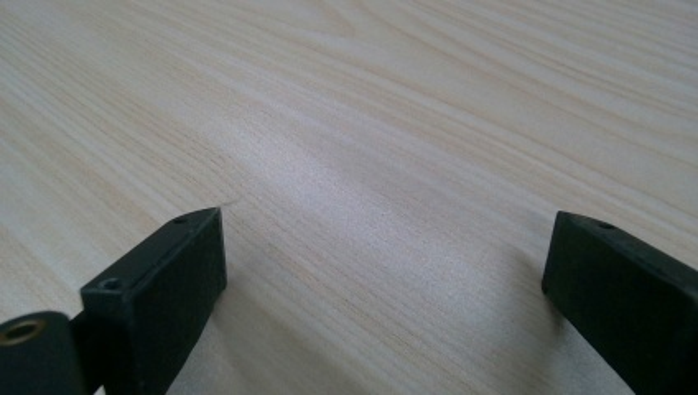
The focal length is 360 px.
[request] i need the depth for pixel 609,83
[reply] Close to 0.135 meters.
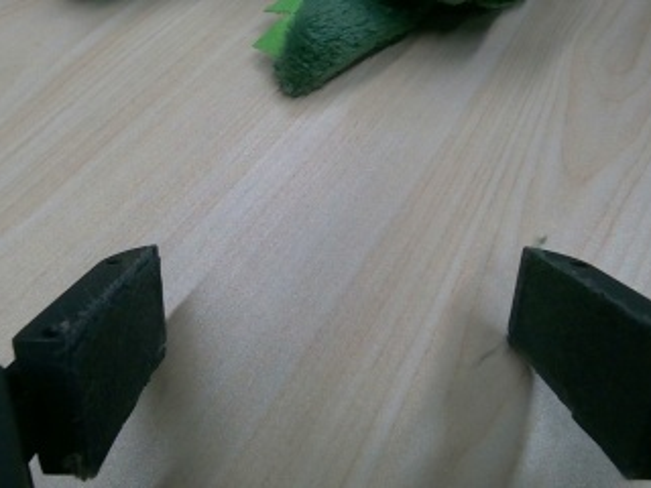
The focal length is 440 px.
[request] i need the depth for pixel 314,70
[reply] Close to 0.133 meters.
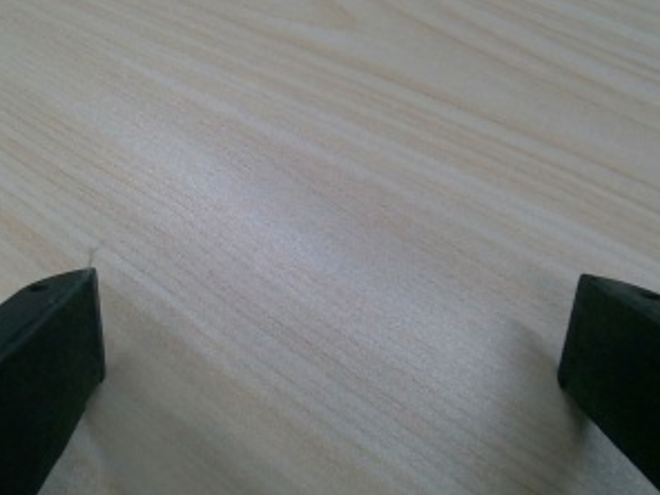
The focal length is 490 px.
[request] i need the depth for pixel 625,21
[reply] Close to 0.158 meters.
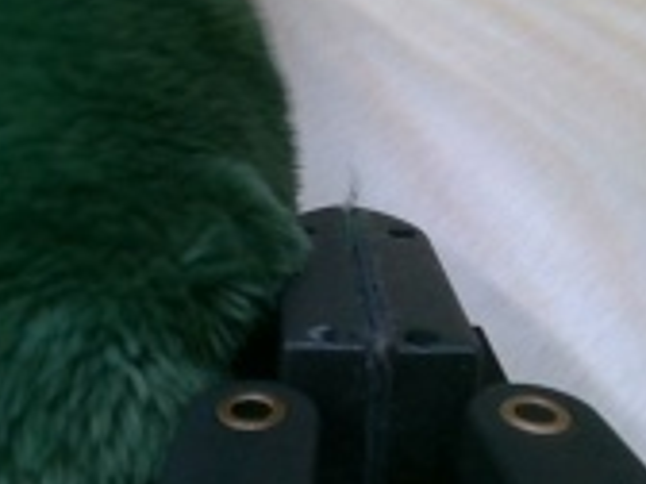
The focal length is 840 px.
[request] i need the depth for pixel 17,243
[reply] Close to 0.073 meters.
